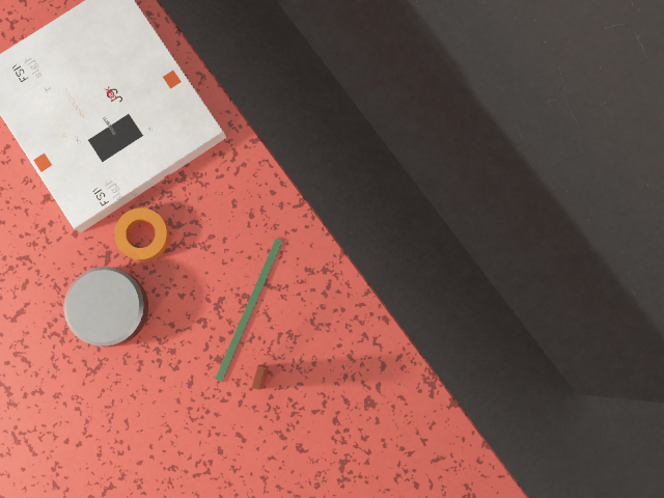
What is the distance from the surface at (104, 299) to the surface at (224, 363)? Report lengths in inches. 5.7 inches
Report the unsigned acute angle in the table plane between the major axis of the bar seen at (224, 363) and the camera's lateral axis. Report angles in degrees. 67°
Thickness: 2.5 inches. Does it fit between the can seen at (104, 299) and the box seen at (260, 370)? yep
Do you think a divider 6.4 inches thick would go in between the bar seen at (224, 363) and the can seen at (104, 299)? nope
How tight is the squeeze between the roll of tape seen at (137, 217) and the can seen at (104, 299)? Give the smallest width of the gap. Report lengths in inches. 0.6 inches
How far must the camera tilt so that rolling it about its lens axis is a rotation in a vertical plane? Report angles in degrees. 82°
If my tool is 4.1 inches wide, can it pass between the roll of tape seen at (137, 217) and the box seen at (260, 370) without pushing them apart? yep
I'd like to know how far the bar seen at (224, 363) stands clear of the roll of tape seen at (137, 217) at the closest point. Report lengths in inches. 4.2 inches
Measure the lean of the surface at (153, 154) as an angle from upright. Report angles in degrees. 90°
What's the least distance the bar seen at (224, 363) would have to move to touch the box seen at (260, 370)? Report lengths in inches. 1.3 inches
